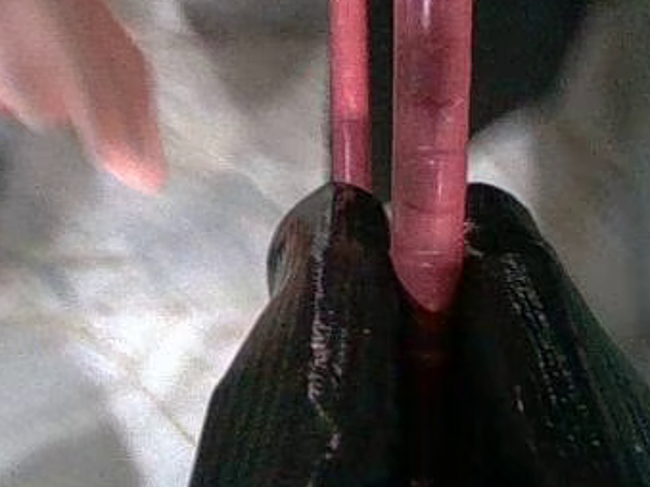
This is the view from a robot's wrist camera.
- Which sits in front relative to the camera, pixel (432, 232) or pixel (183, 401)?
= pixel (432, 232)
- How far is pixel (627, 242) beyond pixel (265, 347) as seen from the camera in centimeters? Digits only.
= 76.5
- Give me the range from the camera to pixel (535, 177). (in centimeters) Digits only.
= 85.3
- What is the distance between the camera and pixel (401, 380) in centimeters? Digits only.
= 6.7
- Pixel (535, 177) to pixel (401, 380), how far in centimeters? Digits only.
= 82.4
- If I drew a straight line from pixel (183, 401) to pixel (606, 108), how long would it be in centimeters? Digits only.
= 56.9
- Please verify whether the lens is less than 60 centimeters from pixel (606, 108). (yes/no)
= no
